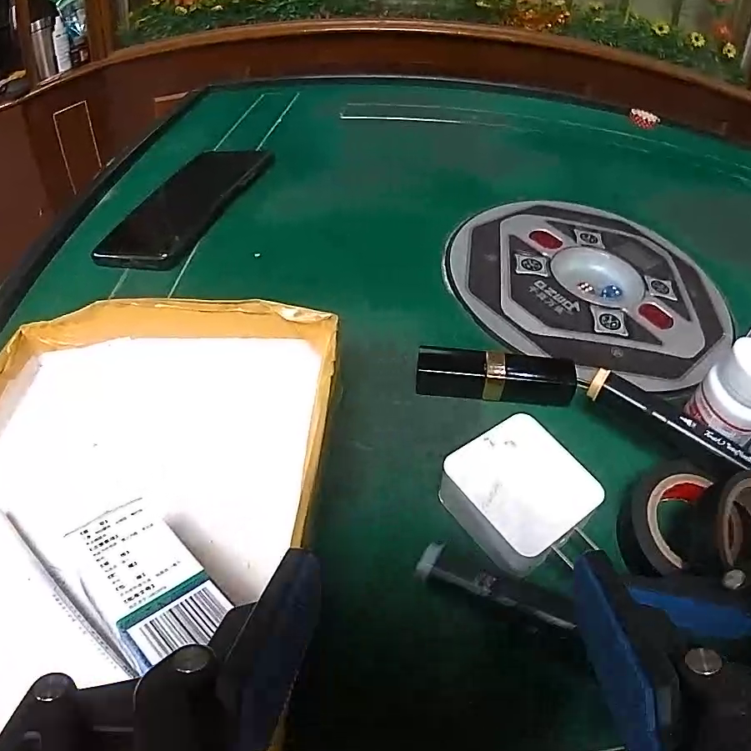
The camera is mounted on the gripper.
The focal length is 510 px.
<question>Tap the phone on its right side, camera view. Does the phone end up closer or farther, relative to the white charger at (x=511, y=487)?
(1) closer
(2) farther</question>
<answer>2</answer>
<question>To make 'the phone is ___ the camera than the white charger' true, which would you put in the blank, farther from or closer to?
(1) closer to
(2) farther from</question>
<answer>2</answer>
<question>Trading the positions of the phone and the white charger, which of them, the phone or the white charger, moves to the left?
(1) the phone
(2) the white charger</question>
<answer>2</answer>
<question>If this scene were split into depth-ordered layers for compositing, would the layer for the phone sit below the layer for the white charger?
(1) yes
(2) no</question>
<answer>1</answer>
